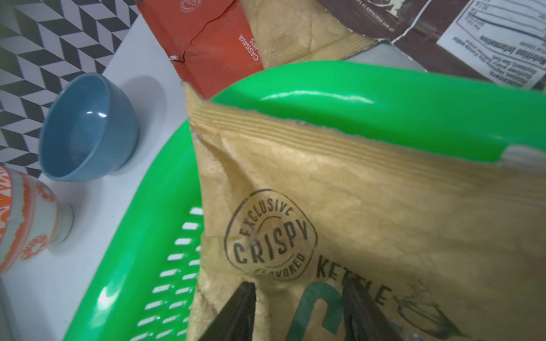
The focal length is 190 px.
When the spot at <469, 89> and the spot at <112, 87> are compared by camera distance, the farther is the spot at <112, 87>.
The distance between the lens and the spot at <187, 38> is 193 mm.
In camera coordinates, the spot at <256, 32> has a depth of 153 mm.
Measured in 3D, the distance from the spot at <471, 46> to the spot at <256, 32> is 146 mm.
